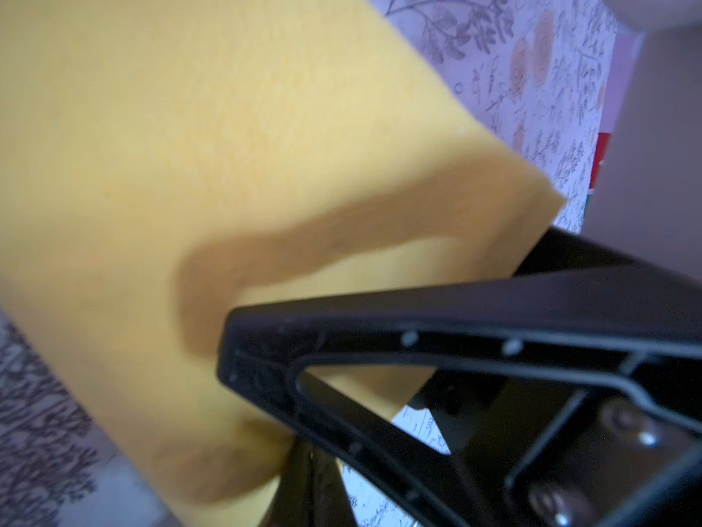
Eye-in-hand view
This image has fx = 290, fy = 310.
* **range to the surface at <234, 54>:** 58mm
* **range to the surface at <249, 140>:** 61mm
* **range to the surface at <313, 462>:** 75mm
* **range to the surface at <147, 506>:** 66mm
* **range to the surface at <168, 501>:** 66mm
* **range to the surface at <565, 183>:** 330mm
